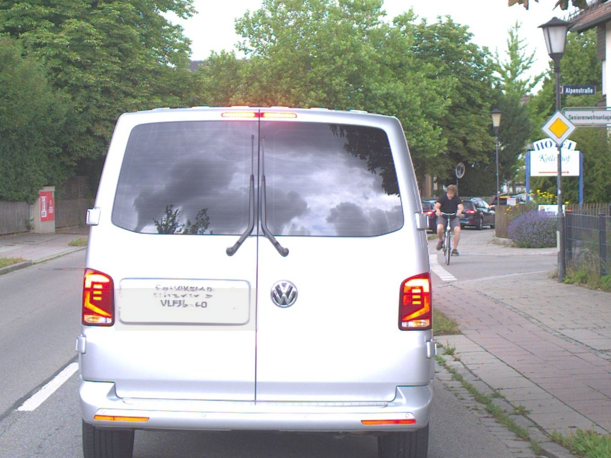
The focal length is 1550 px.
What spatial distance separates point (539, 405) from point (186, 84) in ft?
147

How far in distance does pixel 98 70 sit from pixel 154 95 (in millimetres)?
2241

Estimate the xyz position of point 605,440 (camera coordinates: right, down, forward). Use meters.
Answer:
(1.81, 1.27, 9.38)

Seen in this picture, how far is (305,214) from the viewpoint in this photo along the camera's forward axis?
7567mm

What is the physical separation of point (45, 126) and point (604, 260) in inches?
1032

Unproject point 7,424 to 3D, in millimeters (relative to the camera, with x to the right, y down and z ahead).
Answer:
(-1962, 1283, 10149)

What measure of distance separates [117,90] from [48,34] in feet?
10.7

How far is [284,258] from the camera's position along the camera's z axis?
7.60 meters

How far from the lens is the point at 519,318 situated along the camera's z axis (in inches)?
717

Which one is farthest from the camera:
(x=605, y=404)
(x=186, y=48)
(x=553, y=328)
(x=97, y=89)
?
(x=186, y=48)

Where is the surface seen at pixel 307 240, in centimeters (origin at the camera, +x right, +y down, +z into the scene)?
(1, 5, 762)

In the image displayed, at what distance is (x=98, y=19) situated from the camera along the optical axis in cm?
5374

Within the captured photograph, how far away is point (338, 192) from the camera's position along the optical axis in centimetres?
758

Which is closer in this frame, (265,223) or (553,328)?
(265,223)

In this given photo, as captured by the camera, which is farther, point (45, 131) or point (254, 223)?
point (45, 131)

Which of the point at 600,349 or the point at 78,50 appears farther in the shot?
the point at 78,50

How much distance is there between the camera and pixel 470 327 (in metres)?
17.3

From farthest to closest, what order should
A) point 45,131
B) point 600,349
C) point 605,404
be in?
point 45,131 → point 600,349 → point 605,404

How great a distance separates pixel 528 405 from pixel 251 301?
4.33 m

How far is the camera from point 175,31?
58.7 meters

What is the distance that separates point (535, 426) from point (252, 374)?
10.9 feet

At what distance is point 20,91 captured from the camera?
41.1 m

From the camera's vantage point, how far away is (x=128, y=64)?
2093 inches
